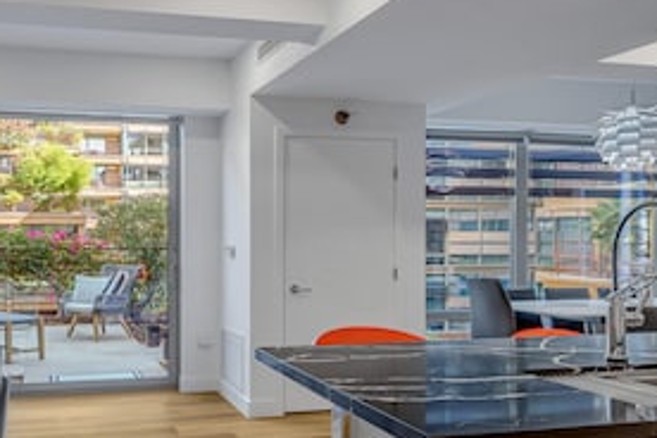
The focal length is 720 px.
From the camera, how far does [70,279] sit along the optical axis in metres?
5.80

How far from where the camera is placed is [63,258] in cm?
577

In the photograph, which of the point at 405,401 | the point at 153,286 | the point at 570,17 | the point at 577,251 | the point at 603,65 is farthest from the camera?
the point at 577,251

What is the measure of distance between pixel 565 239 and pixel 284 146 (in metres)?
3.58

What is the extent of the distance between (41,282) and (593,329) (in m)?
4.50

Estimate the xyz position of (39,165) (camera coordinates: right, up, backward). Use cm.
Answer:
(-240, 44, -571)

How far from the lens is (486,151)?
7.40m

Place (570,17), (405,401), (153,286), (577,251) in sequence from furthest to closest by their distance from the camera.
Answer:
(577,251)
(153,286)
(570,17)
(405,401)

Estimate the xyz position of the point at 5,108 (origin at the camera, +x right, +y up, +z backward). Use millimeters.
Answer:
(-2575, 881, -5477)

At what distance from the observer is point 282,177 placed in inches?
207

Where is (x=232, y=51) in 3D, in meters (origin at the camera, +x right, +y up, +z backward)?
(-0.75, 1.27, -5.45)

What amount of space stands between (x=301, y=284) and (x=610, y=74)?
8.62ft

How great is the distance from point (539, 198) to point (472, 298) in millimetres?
2082

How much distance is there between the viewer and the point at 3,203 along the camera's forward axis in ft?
18.5

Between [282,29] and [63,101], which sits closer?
[282,29]

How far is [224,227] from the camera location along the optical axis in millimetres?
5944

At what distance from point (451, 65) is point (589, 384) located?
2742 millimetres

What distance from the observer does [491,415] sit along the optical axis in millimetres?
1566

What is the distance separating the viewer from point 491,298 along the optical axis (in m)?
5.49

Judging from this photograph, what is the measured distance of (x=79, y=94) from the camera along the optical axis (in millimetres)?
5172

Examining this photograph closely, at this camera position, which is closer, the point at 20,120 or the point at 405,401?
the point at 405,401

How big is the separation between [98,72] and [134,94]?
0.30m

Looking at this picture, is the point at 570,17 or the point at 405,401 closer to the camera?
the point at 405,401
